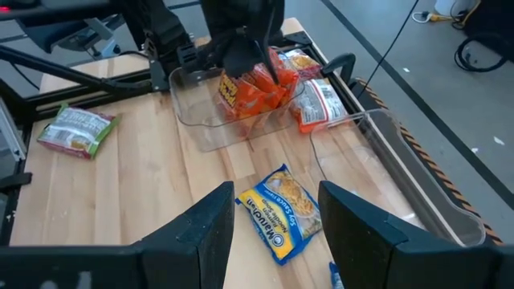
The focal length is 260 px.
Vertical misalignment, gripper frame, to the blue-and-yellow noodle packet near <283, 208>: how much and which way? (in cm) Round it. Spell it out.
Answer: Down twenty centimetres.
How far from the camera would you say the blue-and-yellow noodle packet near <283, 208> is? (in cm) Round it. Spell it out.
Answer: Forty-five centimetres.
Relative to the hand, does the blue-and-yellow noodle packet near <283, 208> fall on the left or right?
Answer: Right.
